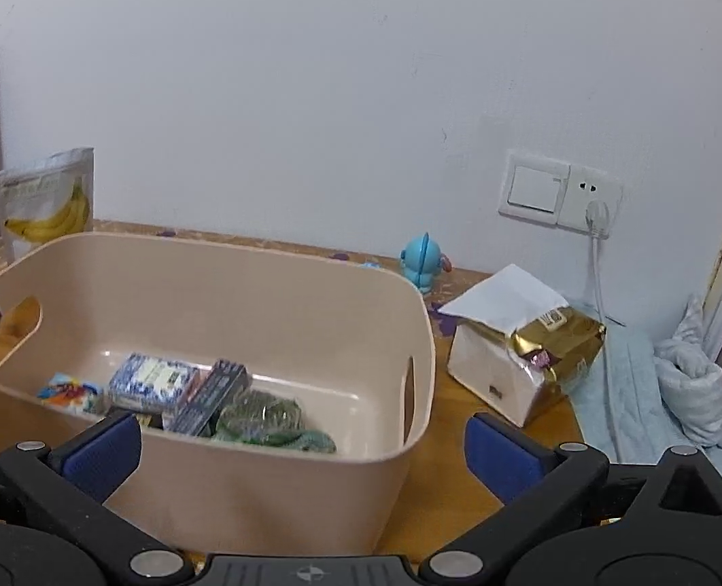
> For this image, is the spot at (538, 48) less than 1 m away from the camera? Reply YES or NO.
YES
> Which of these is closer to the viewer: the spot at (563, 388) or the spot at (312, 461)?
the spot at (312, 461)
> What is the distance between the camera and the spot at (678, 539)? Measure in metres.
0.056 m
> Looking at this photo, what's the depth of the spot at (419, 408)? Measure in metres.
0.265 m
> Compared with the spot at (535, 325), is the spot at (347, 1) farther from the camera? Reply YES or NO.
YES
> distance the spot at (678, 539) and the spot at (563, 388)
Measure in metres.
0.413 m
